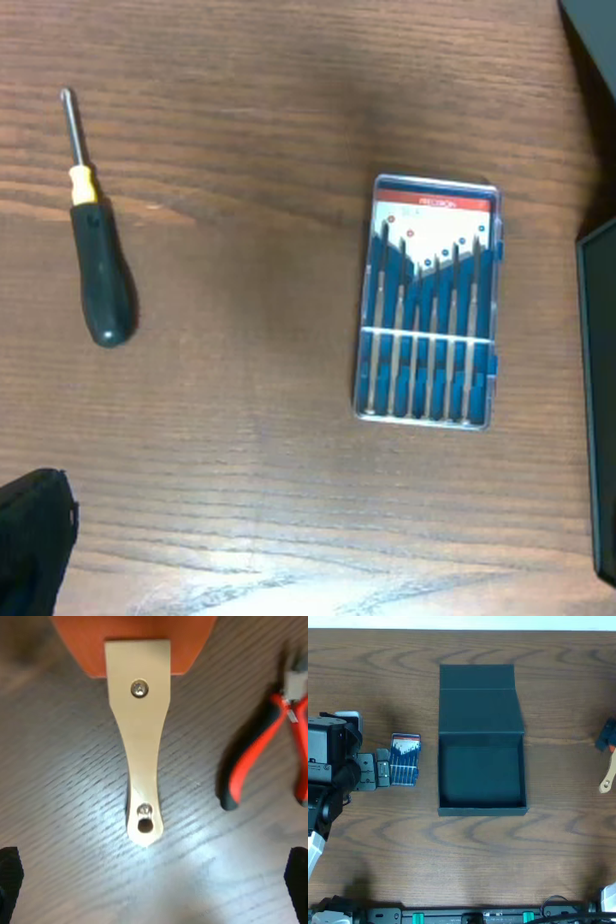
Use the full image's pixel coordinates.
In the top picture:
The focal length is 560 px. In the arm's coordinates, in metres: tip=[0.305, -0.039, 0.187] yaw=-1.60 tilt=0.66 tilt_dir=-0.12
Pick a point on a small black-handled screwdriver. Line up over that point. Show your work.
Small black-handled screwdriver: pixel (91, 231)
Going straight down, the gripper lands at: (319, 449)
Offset right in the image ≈ -0.119 m
Offset up in the image ≈ 0.108 m
Image right, in the arm's axes = (cos(yaw), sin(yaw)) = (cos(-1.60), sin(-1.60)) = (-0.029, -1.000)
Image up, in the arm's axes = (-sin(yaw), cos(yaw)) = (1.000, -0.029)
Move = offset right * image right + offset up * image up = -0.119 * (-0.029, -1.000) + 0.108 * (1.000, -0.029) = (0.111, 0.116) m
New position = tip + move = (0.305, -0.039) + (0.111, 0.116) = (0.416, 0.077) m
Length of the move = sqrt(0.111^2 + 0.116^2) = 0.161 m
Lined up before the move (within 0.02 m)? 0.161 >= 0.02, so no
